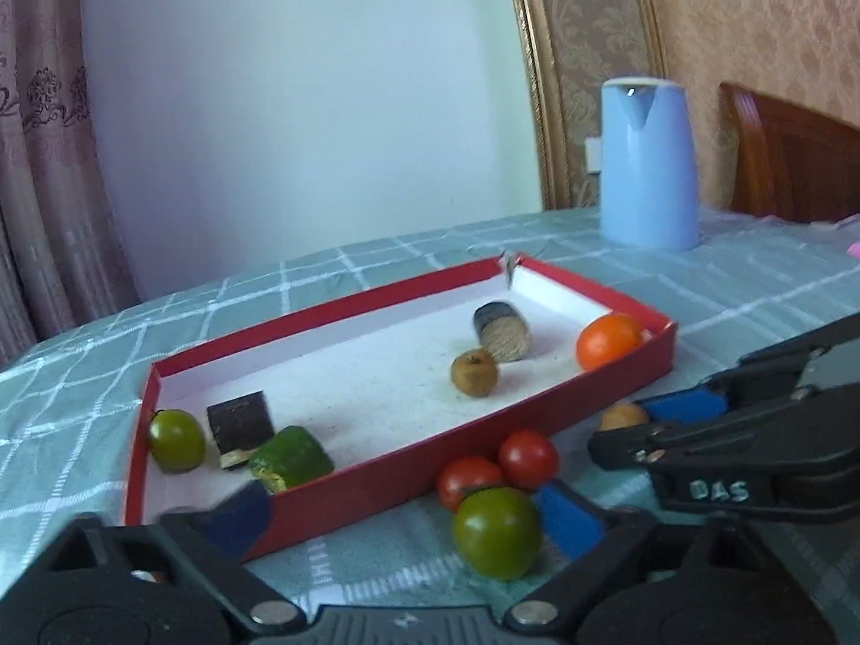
In top-left-origin pixel coordinates, would checking whether the y of the dark cylindrical chunk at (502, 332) exceeds the y of the green fruit at (495, 528) return true? Format: JSON -> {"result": "no"}
Which of the green fruit at (495, 528) or the dark cylindrical chunk could a straight wire from the camera reach only using the longer length? Format: JSON -> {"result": "the dark cylindrical chunk"}
